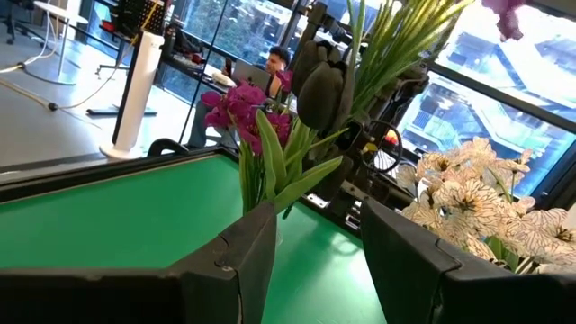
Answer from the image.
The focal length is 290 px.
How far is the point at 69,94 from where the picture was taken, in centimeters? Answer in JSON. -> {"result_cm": 305.7}
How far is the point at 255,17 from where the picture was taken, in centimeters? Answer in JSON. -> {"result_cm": 385.4}
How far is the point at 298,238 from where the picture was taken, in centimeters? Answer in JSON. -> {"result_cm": 64.1}
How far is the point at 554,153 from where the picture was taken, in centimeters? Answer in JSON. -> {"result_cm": 322.5}
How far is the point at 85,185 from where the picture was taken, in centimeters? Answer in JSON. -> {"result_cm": 48.6}
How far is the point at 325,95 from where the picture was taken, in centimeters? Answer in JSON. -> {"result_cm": 18.7}
